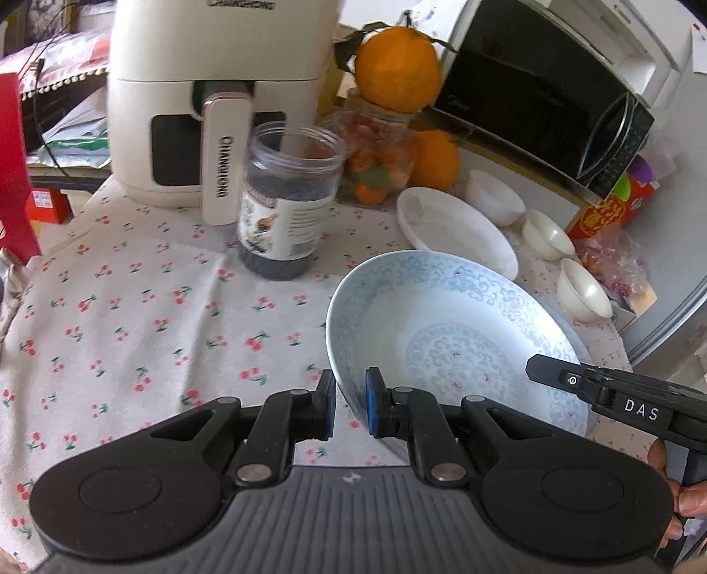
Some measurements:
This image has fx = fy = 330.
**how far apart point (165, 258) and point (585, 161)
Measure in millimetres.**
approx. 683 mm

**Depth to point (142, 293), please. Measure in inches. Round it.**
approx. 9 in

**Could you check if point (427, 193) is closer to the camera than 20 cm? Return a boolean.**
false

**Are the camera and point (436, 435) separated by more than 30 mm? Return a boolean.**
true

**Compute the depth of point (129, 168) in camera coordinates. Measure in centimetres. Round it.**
approx. 25 cm

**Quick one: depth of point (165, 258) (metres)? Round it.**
approx. 0.25 m

